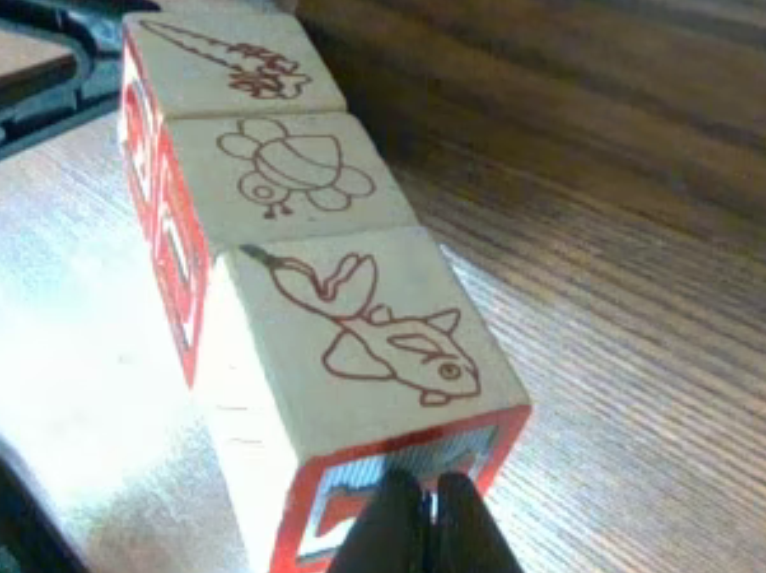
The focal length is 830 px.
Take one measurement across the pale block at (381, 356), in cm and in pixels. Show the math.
Actual size ≈ 3.7 cm
Edge pixels: (214, 440), (477, 310)
Size in pixels = √((477 − 214)² + (440 − 310)²) = 293 px
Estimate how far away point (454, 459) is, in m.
0.097
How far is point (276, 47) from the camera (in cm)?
14.1
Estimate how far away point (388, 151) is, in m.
0.144
